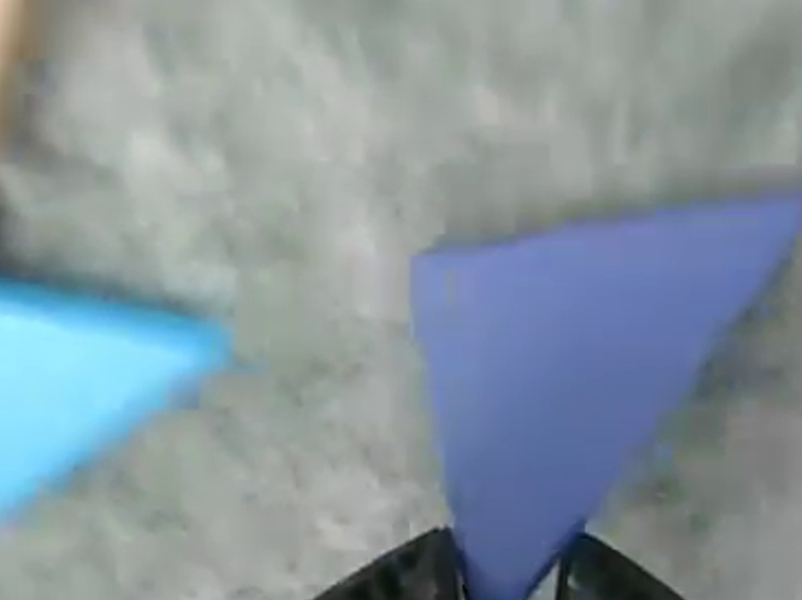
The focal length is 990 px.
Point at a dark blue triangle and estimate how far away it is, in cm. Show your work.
Location: (575, 290)
Edge pixels: (436, 250), (659, 423)
Span in the image = √((659 − 436)² + (423 − 250)²) = 282 px
Actual span ≈ 3.5 cm
Depth = focal length × actual span / span in the image = 990 × 3.5 / 282 = 12.3 cm
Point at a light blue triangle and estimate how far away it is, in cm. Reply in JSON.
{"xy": [49, 375], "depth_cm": 12.2}
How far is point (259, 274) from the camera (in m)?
0.123
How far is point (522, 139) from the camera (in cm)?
11.7
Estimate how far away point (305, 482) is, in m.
0.136
